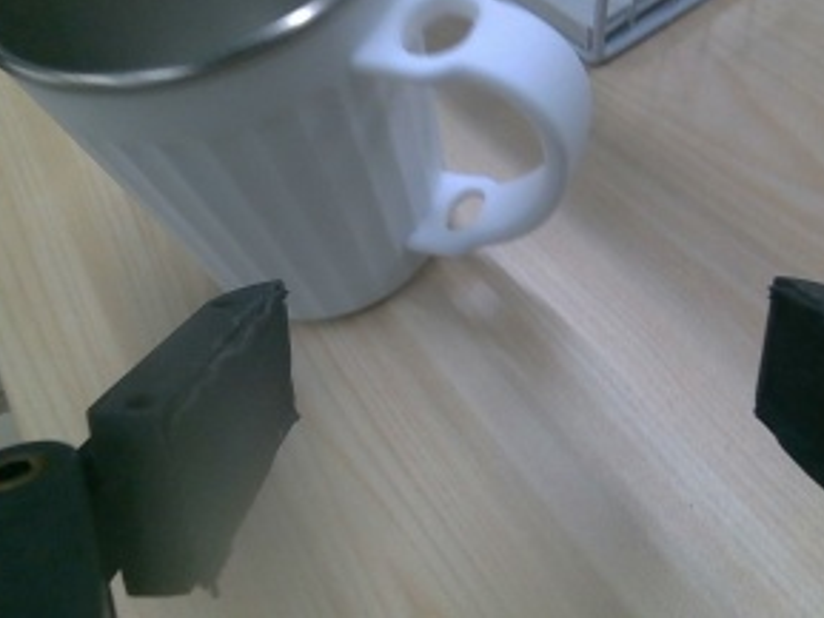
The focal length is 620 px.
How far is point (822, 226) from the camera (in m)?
0.186
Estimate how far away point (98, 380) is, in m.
0.187
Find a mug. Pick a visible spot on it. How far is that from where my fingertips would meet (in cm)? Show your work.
Where the fingertips would meet: pixel (518, 311), depth ≈ 11.2 cm
Mug: pixel (238, 118), depth ≈ 11.0 cm
Ahead = object depth − fingertip depth = 11.0 − 11.2 = -0.2 cm
Right of the fingertips ≈ -5.0 cm
Down from the fingertips ≈ -3.5 cm
Total distance = √(ahead² + right² + down²) = √((-0.2)² + (-5.0)² + (-3.5)²) = 6.1 cm
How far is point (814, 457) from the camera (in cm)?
8.3
